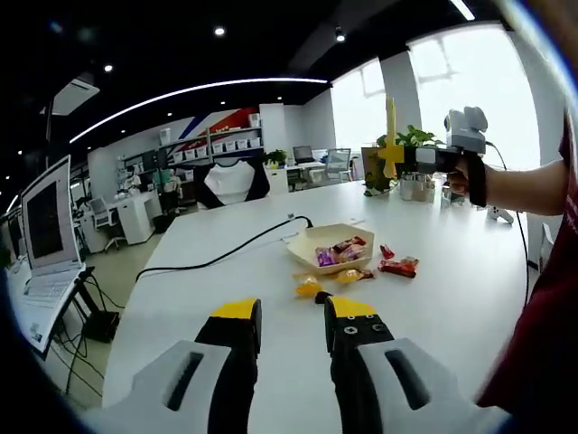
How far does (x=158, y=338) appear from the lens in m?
0.209

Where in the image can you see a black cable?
(224,256)

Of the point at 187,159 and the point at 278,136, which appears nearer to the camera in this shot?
the point at 187,159

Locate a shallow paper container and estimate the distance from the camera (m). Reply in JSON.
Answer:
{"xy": [318, 240], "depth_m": 0.510}

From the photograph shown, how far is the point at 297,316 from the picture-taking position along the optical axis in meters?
0.275

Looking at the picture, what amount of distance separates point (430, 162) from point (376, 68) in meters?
3.449

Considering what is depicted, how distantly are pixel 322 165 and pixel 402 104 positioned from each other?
64.71 inches

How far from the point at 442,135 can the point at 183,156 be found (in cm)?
535.8

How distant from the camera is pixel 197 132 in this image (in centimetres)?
428.2

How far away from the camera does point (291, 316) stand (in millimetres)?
276

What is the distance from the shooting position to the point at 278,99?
4640mm

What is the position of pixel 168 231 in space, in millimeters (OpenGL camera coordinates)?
(-566, -78, -713)

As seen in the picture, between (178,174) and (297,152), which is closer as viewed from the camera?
(297,152)

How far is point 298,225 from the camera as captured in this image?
0.649 m

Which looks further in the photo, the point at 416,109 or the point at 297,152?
the point at 297,152

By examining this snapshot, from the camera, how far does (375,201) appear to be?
827 mm

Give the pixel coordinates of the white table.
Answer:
(225, 299)

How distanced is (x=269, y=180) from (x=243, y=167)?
168.7 cm

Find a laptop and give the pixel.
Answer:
(41, 235)

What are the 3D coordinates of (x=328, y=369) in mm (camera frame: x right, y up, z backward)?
(42, -194, -177)

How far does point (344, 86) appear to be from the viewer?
324.9 cm
